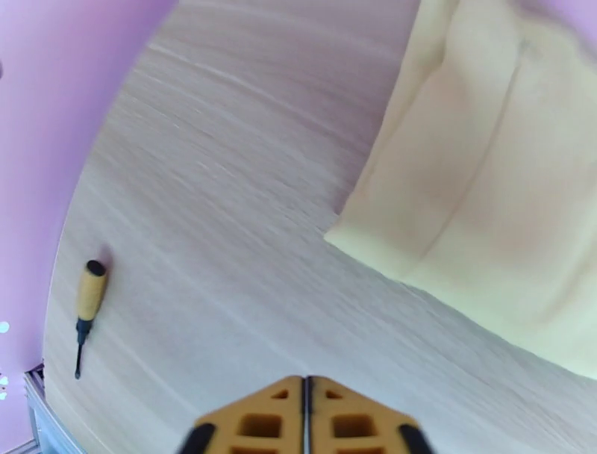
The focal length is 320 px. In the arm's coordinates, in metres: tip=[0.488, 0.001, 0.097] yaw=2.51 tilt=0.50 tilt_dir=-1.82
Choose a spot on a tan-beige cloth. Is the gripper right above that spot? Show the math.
Tan-beige cloth: pixel (485, 187)
Going straight down, the gripper lands at: (337, 314)
Gap right in the image ≈ 0.071 m
Gap up in the image ≈ 0.068 m
Image right, in the arm's axes = (cos(yaw), sin(yaw)) = (cos(2.51), sin(2.51)) = (-0.807, 0.590)
Image up, in the arm's axes = (-sin(yaw), cos(yaw)) = (-0.590, -0.807)
Move = gap right × image right + gap up × image up = 0.071 × (-0.807, 0.590) + 0.068 × (-0.590, -0.807) = (-0.097, -0.013) m
Goal = tip + move = (0.488, 0.001) + (-0.097, -0.013) = (0.391, -0.012) m
Length of the move = √((-0.097)² + (-0.013)²) = 0.098 m
Lined up (within 0.02 m)? 0.098 ≥ 0.02, so no
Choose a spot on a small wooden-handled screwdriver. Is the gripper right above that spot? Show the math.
Small wooden-handled screwdriver: pixel (89, 298)
Going straight down, the gripper lands at: (337, 314)
Gap right in the image ≈ -0.195 m
Gap up in the image ≈ -0.006 m (measured parallel to the ground, though from here the point appears above the landing spot)
Image right, in the arm's axes = (cos(yaw), sin(yaw)) = (cos(2.51), sin(2.51)) = (-0.807, 0.590)
Image up, in the arm's axes = (-sin(yaw), cos(yaw)) = (-0.590, -0.807)
Move = gap right × image right + gap up × image up = -0.195 × (-0.807, 0.590) + (-0.006) × (-0.590, -0.807) = (0.161, -0.110) m
Goal = tip + move = (0.488, 0.001) + (0.161, -0.110) = (0.649, -0.109) m
Length of the move = √(0.161² + (-0.110)²) = 0.195 m
Lined up (within 0.02 m)? 0.195 ≥ 0.02, so no
